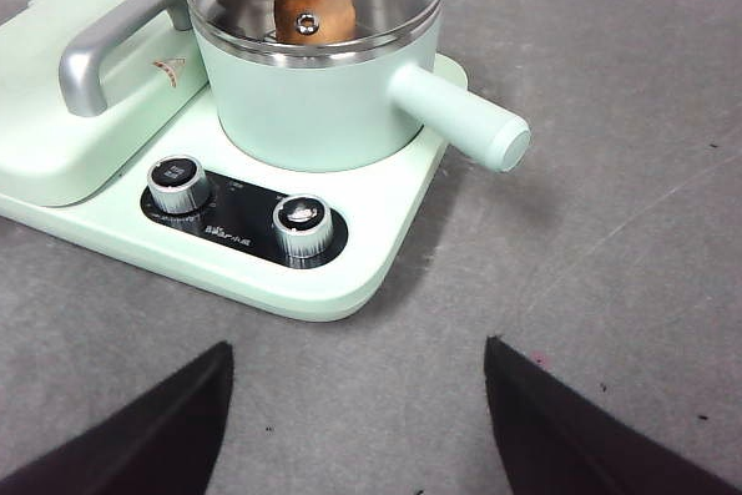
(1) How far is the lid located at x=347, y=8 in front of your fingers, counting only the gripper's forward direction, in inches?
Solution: 10.8
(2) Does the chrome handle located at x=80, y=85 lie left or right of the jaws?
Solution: left
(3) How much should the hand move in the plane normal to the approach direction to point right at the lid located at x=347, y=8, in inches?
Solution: left 0.2 and up 2.8
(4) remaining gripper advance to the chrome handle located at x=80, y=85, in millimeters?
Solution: 243
